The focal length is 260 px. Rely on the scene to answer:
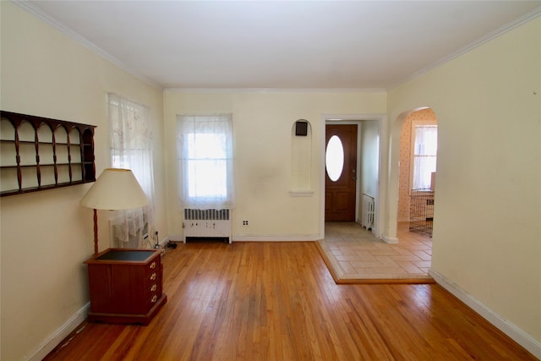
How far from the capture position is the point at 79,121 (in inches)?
90.7

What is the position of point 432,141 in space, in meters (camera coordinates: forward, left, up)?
(5.44, -3.36, 0.81)

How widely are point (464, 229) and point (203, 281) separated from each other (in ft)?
9.39

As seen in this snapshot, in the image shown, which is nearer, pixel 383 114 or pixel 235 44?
pixel 235 44

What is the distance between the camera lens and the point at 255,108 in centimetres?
427

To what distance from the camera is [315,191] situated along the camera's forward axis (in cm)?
443

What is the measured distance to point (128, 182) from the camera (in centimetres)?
223

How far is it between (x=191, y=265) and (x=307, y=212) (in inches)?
79.7

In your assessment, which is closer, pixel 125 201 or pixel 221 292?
pixel 125 201

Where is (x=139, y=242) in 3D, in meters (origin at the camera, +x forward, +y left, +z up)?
(3.25, 1.62, -0.77)

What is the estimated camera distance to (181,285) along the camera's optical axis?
9.78 ft

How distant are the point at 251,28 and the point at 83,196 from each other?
6.73 ft

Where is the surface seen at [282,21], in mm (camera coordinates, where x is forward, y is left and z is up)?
(2053, -96, 1245)

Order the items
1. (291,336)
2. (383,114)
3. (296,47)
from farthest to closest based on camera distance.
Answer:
1. (383,114)
2. (296,47)
3. (291,336)

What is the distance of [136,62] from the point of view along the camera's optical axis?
2957mm

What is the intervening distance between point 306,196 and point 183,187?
6.65 ft

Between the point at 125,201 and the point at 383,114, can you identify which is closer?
the point at 125,201

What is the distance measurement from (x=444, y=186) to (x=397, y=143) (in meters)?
1.39

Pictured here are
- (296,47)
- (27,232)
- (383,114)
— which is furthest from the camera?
(383,114)

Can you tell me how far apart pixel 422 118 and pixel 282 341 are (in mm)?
5121

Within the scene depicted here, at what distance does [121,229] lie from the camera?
2846 millimetres

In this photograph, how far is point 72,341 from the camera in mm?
2080

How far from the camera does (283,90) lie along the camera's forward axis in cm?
423
